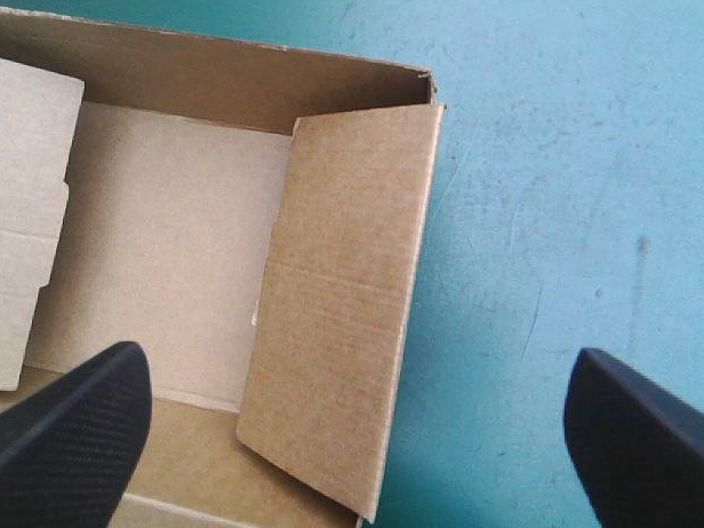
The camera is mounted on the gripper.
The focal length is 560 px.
[request] For the point at (101, 426) and the point at (680, 223), which is farther from the camera?
[reply] point at (680, 223)
[request] Work out how far the box seen at (170, 241) is from the camera's viewpoint. In centimeters, please.
[reply] 35.7
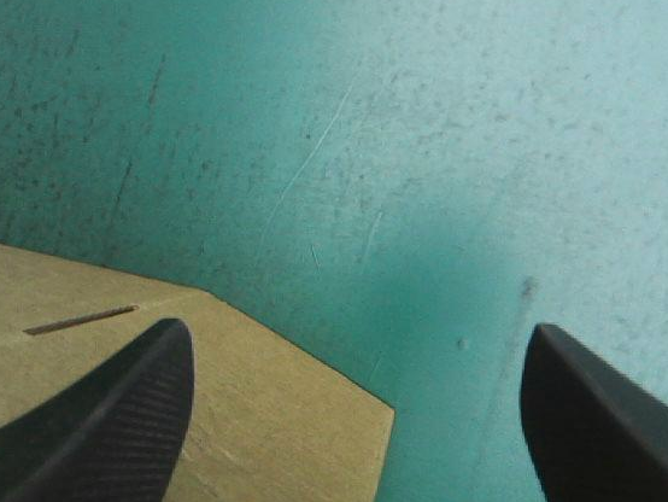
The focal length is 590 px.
[request] Work out how far the point at (4, 430) is from the camera's viewpoint. In centimeters, please.
[reply] 8.2
